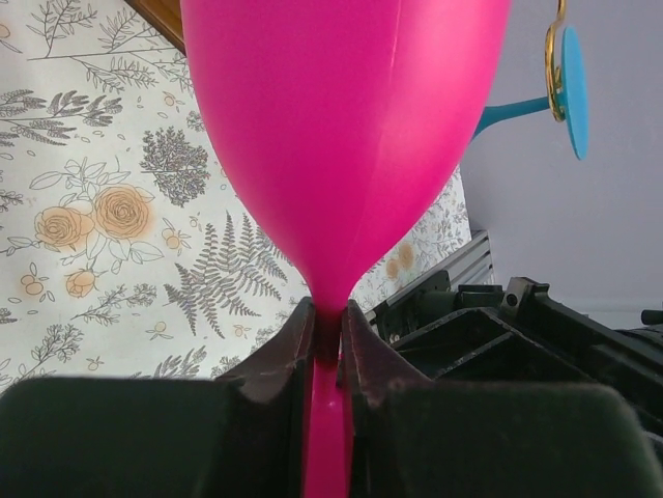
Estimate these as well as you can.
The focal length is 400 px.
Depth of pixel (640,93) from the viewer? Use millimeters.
605 millimeters

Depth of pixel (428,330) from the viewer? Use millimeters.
183 millimeters

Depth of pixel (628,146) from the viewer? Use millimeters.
633 millimeters

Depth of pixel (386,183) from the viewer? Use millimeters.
97 millimeters

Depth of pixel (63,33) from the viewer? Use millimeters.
268 millimeters

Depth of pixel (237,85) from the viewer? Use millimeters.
89 millimeters

